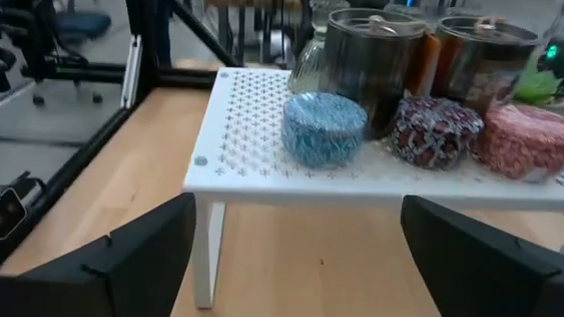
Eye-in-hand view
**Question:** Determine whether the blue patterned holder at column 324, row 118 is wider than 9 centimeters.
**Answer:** no

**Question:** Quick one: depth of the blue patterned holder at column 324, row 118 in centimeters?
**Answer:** 22.7 centimeters

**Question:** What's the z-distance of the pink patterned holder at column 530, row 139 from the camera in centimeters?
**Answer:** 22.2 centimeters

